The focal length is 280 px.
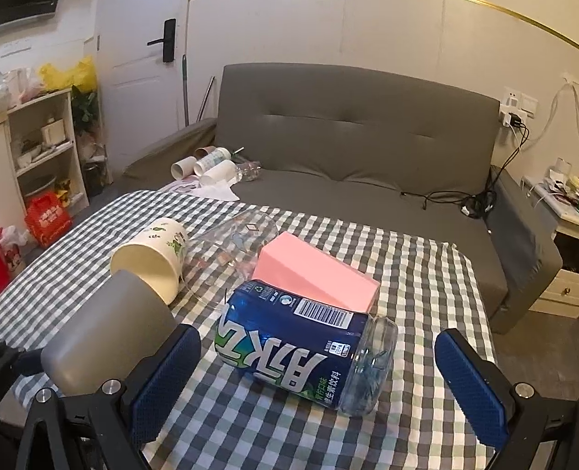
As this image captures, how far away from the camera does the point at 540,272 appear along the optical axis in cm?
47.5

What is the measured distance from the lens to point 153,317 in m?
0.176

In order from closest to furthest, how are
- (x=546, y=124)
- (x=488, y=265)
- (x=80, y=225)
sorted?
(x=80, y=225) → (x=488, y=265) → (x=546, y=124)

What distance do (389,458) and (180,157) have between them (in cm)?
116.0

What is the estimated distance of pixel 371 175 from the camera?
40.35 inches

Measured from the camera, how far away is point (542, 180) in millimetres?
841

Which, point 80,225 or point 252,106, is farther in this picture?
point 252,106

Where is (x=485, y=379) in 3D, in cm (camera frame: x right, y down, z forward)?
(5.7, 4.3, 6.1)

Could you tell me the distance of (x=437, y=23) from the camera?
75.7 cm

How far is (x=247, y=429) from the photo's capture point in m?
0.157

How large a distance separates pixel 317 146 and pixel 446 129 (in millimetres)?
501

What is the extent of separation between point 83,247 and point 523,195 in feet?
3.846

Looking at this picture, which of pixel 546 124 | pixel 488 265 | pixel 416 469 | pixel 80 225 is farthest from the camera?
pixel 546 124

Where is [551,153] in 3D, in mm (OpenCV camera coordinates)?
(1112, -376, 788)

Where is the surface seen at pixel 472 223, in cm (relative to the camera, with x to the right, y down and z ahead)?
(61.7, -4.6, 81.7)

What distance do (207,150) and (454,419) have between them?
1194 mm

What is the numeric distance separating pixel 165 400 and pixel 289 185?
0.956m

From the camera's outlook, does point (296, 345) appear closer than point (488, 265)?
Yes

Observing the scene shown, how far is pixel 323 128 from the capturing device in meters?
1.030

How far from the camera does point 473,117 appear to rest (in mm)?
814

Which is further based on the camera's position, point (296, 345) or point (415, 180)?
point (415, 180)

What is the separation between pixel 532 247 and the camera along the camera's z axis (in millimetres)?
511

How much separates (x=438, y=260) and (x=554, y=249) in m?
0.499
